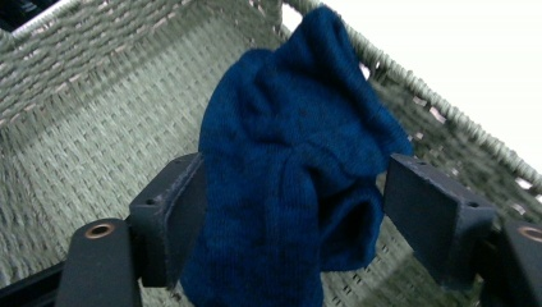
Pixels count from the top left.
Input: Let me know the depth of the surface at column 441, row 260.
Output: approx. 7.3cm
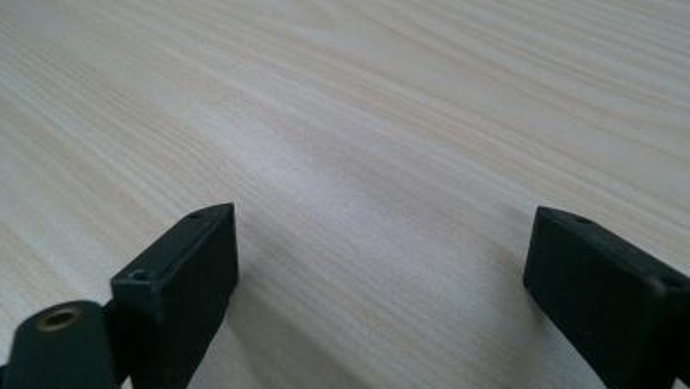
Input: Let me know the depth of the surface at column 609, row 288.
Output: approx. 6.5cm
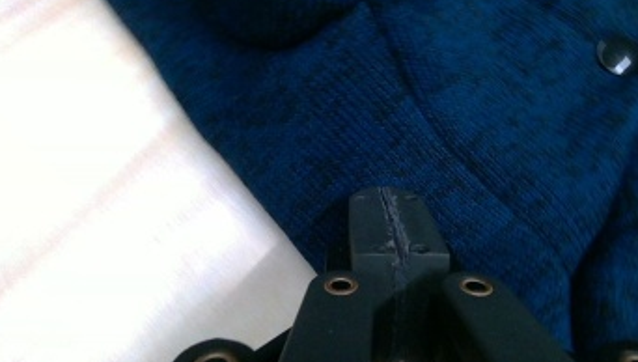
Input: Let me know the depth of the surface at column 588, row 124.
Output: approx. 11.3cm
